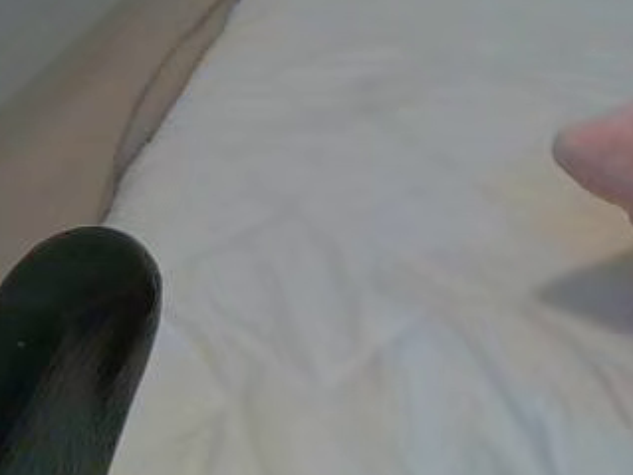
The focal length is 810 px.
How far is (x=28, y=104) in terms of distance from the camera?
1.823ft

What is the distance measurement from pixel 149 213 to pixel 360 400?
216 millimetres

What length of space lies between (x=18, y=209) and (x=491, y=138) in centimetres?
30.9

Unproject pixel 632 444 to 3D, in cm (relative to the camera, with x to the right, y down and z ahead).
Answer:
(13.4, 8.8, 34.7)

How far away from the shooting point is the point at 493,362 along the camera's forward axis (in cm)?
39.1

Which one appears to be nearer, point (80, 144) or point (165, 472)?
point (165, 472)

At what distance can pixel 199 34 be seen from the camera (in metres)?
0.74

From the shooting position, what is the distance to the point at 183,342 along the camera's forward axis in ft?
1.40

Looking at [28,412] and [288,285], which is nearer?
[28,412]

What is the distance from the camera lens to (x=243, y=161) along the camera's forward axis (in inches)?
22.55

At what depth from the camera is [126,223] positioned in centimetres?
52.4

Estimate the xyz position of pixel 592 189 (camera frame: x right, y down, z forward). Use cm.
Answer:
(12.3, -2.1, 36.2)

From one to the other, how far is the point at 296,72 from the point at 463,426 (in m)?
0.40

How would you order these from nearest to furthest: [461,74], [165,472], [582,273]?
[165,472]
[582,273]
[461,74]

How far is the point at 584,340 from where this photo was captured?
395 millimetres

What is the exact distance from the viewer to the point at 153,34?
27.53 inches

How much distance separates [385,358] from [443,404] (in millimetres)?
39

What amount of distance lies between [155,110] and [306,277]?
9.57 inches

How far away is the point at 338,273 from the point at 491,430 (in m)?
0.13

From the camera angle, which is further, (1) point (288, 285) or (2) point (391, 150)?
(2) point (391, 150)

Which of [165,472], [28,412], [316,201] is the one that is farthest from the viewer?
[316,201]

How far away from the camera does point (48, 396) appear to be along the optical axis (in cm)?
7.2

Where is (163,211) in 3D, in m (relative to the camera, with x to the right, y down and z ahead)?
(-0.098, -0.016, 0.532)
